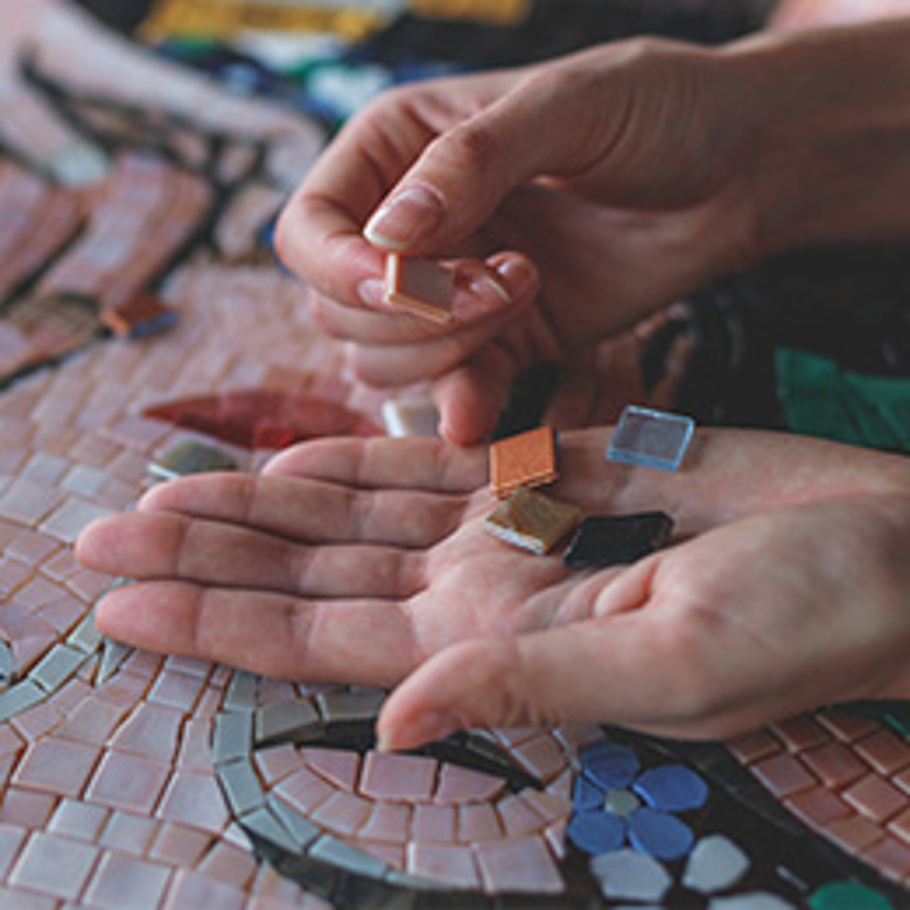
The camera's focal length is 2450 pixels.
From one end to the other, the small tile chip near [617, 537] is roughly 0.021 m.
